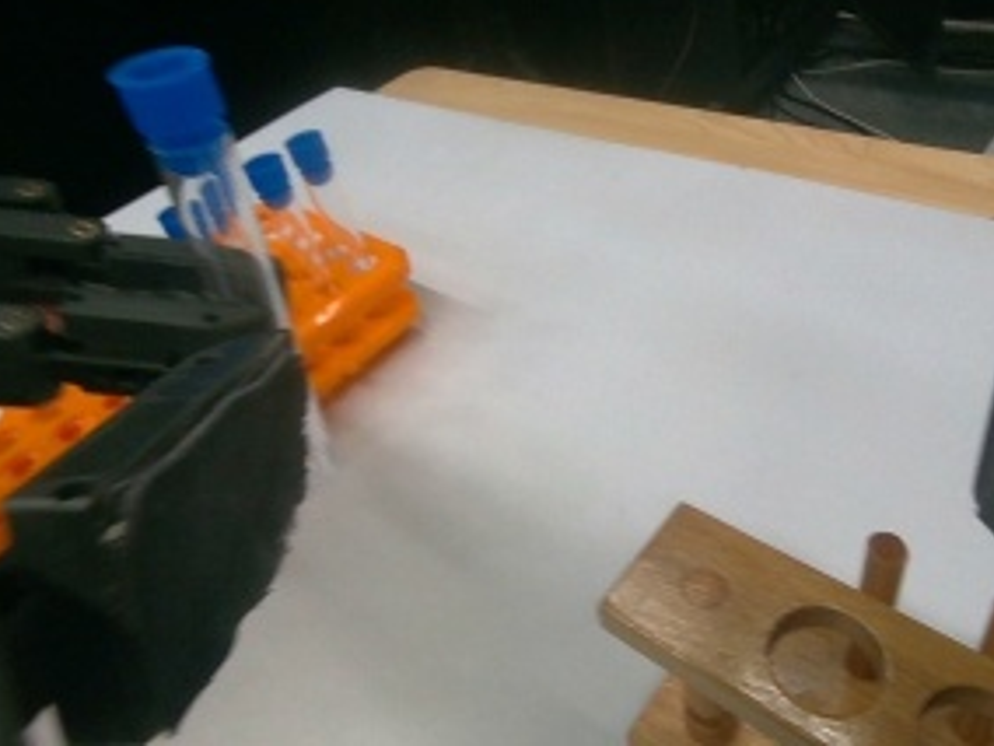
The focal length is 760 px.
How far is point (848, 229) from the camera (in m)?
0.399
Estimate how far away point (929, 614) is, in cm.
24.0
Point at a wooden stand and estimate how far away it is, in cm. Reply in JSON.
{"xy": [803, 667], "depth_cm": 15.5}
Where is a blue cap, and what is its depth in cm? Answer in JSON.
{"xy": [162, 82], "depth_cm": 12.7}
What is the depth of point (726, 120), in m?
0.556
